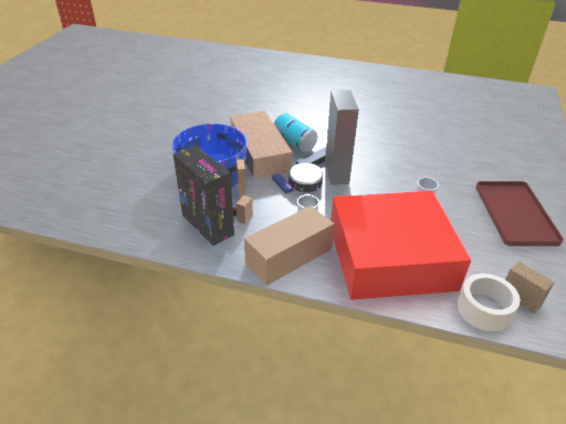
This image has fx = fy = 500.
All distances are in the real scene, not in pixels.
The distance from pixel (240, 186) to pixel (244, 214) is 9.2 centimetres.
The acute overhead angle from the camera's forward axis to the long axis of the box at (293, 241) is 52°.
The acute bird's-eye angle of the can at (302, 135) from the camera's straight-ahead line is 40°.
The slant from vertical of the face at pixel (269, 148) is 90°.
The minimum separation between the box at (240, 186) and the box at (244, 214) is 5.1 centimetres.
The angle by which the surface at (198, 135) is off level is 88°.
